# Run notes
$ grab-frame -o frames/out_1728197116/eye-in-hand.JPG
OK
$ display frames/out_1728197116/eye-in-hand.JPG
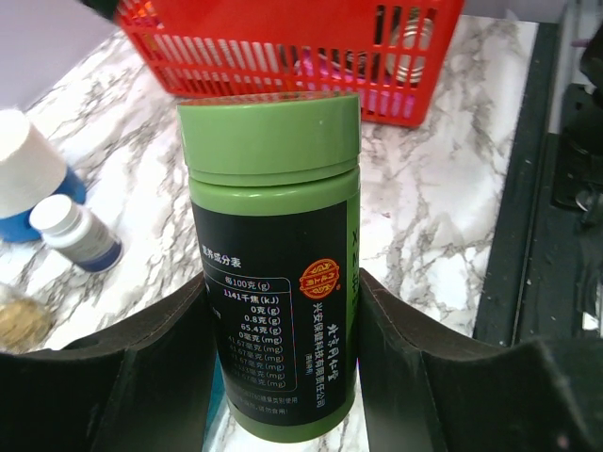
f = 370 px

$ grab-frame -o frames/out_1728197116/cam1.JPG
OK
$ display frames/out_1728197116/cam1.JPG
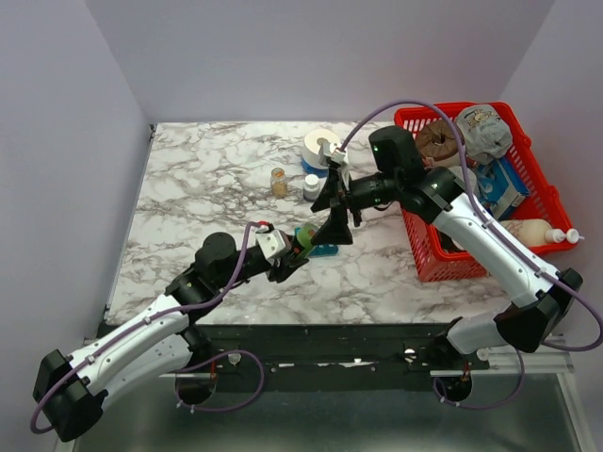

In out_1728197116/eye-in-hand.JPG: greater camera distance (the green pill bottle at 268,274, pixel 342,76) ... Pixel 342,76
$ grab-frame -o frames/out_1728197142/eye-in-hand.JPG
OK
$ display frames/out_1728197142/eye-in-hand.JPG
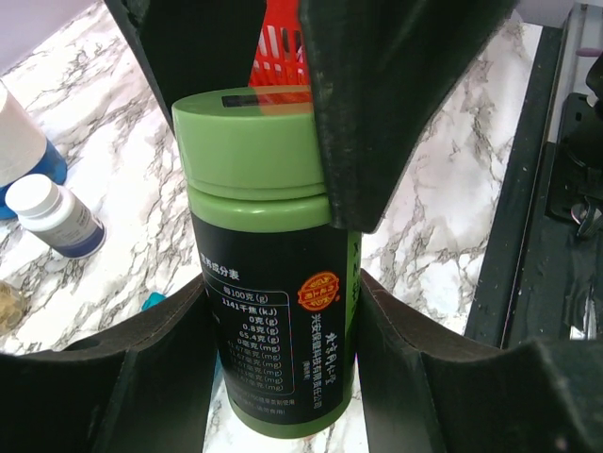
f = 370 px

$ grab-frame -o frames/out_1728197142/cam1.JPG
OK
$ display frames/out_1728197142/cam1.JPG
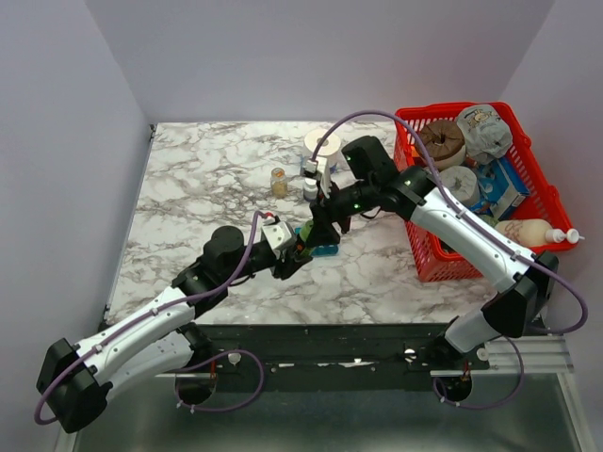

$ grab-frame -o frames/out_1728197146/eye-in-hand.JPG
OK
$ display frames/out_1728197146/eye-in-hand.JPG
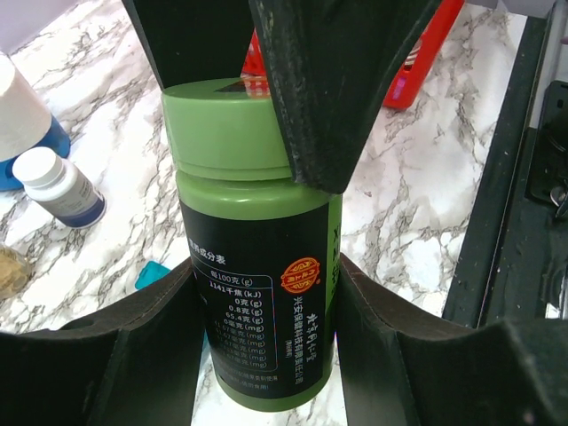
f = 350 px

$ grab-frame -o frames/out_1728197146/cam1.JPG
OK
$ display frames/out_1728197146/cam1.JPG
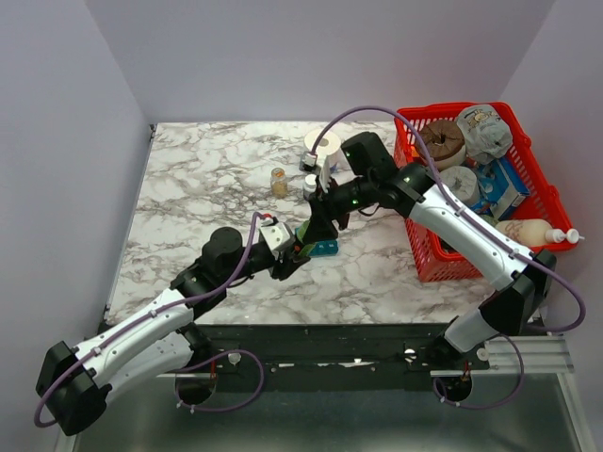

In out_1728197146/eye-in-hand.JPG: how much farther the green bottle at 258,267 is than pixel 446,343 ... 50 mm
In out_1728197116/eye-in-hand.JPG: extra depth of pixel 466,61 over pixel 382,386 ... 436 mm
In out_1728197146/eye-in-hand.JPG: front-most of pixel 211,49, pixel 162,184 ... Pixel 211,49
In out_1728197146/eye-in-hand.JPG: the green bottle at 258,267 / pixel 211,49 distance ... 69 mm
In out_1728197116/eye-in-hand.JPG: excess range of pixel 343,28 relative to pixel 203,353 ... 252 mm
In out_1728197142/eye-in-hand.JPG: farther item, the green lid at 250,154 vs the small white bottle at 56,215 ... The small white bottle
